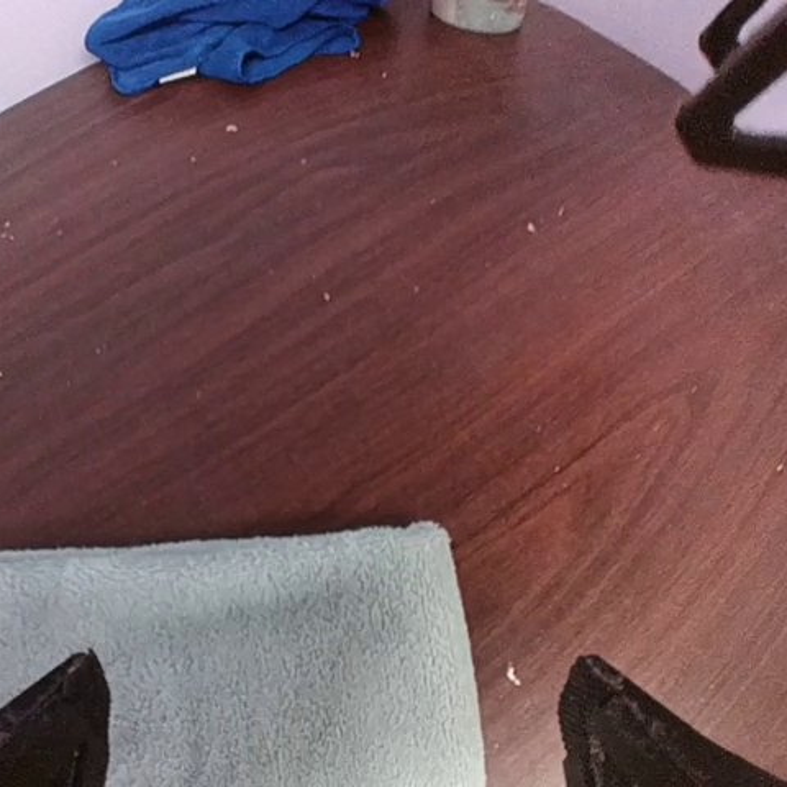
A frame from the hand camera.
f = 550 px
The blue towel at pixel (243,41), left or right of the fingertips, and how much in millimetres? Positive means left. +58
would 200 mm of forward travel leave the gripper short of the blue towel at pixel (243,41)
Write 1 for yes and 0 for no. 1
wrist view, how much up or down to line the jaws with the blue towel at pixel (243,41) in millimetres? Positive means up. +177
